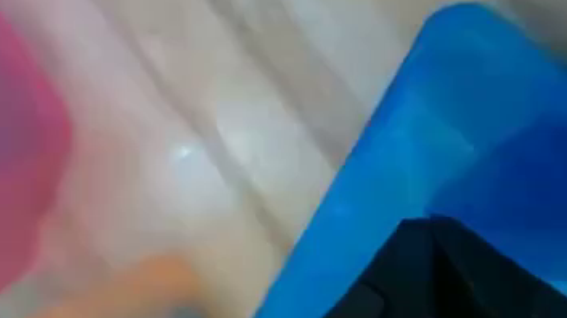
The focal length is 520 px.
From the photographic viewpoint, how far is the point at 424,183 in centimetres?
11.6

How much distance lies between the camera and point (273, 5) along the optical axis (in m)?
0.138

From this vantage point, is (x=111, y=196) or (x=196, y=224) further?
(x=111, y=196)

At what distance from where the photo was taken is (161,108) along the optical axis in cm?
19.7

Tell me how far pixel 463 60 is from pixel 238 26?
2.85 inches

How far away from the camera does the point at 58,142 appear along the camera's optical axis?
0.269 meters

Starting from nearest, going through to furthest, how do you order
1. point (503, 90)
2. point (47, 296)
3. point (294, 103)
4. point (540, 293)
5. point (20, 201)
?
point (540, 293), point (503, 90), point (294, 103), point (20, 201), point (47, 296)

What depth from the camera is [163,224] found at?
0.237 m

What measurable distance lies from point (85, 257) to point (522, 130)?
27.8 centimetres

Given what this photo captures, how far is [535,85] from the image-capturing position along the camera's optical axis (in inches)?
3.56

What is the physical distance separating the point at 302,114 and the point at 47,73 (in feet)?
0.495

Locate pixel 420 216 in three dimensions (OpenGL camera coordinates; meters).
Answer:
(0.032, -0.013, -0.119)

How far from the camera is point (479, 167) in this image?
10.5 centimetres

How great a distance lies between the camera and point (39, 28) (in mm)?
236

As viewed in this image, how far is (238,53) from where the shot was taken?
0.156 meters

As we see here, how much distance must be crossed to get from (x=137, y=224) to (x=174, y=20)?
11.6 centimetres

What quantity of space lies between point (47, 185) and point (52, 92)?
5.7 cm

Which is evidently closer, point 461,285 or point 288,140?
point 461,285

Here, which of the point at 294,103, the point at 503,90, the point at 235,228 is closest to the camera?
the point at 503,90

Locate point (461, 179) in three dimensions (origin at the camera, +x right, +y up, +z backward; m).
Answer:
(0.039, -0.004, -0.109)

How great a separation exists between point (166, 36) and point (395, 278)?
0.423 ft

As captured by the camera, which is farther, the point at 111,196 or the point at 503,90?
the point at 111,196

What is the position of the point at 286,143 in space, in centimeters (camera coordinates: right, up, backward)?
(0.2, 0.5, -15.8)
